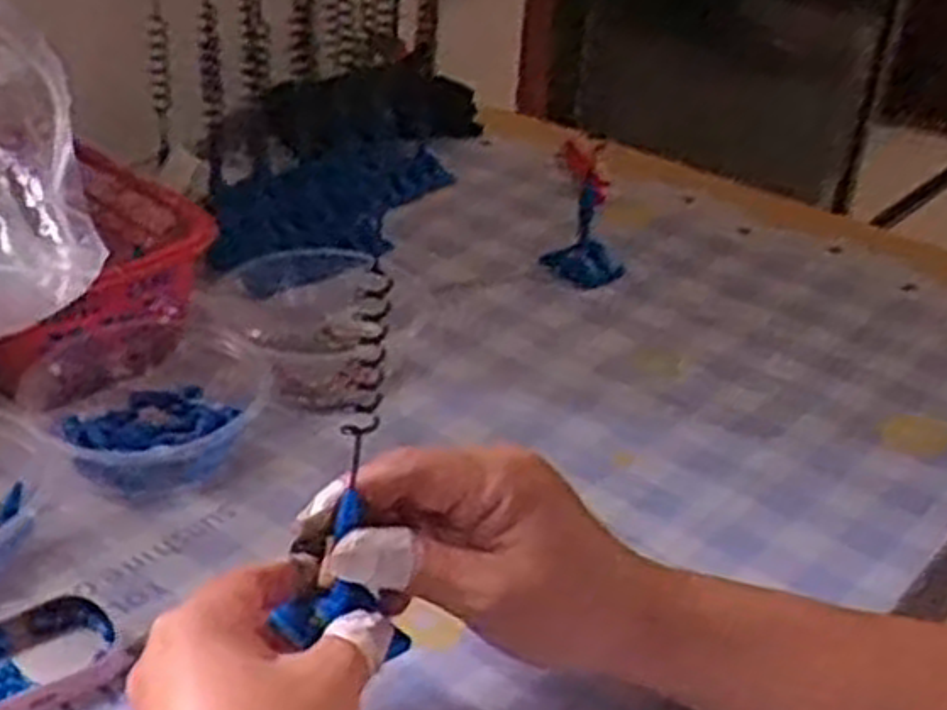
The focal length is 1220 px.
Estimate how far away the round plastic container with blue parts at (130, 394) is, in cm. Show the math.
Opposite edges: (17, 399), (269, 399)
Physical size ≈ 12.4 cm
Apparent size = 269 - 17 = 252 px
Depth = focal length * physical size / apparent size = 1220 * 12.4 / 252 = 60.0 cm
